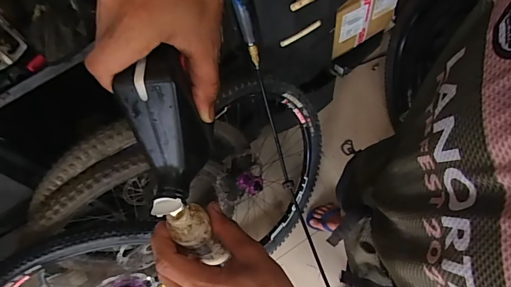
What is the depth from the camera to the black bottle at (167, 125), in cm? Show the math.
Edge pixels: (134, 64), (186, 203)
Real span across the view ≈ 12.4 cm
Span in the image = √((186 - 134)² + (203 - 64)²) = 148 px
Focal length ≈ 370 px
Distance from the camera = focal length · real span / span in the image = 370 · 12.4 / 148 = 31.0 cm
